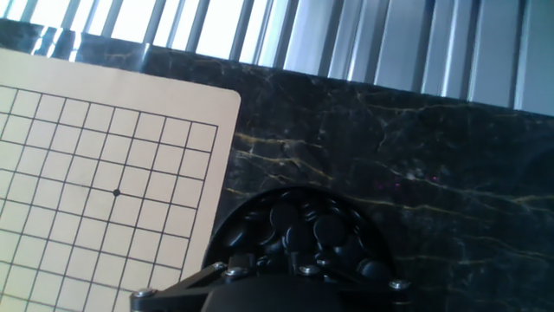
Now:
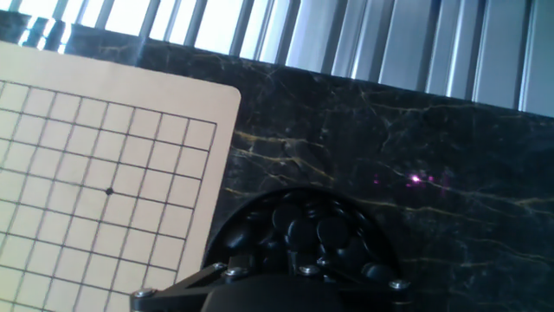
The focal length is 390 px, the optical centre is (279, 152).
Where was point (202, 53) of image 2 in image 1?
[203, 58]
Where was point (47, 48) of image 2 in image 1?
[55, 56]
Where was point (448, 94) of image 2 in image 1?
[444, 93]
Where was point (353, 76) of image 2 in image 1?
[350, 77]
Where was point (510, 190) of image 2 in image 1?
[507, 187]
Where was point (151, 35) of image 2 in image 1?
[154, 42]
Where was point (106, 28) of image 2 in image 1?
[112, 36]
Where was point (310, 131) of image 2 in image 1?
[308, 132]
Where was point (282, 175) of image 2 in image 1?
[282, 175]
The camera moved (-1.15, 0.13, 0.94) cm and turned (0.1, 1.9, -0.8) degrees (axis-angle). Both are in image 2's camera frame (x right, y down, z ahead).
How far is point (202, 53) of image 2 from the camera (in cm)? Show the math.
Match in image 1: (203, 58)
Lens distortion: small
Corrected for the turn = (203, 58) rotated by (-0.1, -1.9, 0.8) degrees = (191, 57)
Disparity in x = 191 - 202 = -11 px
Pixels from centre = 191 - 279 = -88 px
Depth = (focal length * move right - pixels from centre * move ahead) / disparity = (390 * (-1.15) - (-88) * 0.94) / (-11) = (-448.5 - (-82.72)) / (-11) = -365.78 / (-11) = 33.3 cm
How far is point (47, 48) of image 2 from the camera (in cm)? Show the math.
Match in image 1: (55, 56)
Lens distortion: small
Corrected for the turn = (55, 56) rotated by (-0.1, -1.9, 0.8) degrees = (39, 52)
Disparity in x = 39 - 47 = -8 px, too small to triangulate
Depth: about 33.7 cm
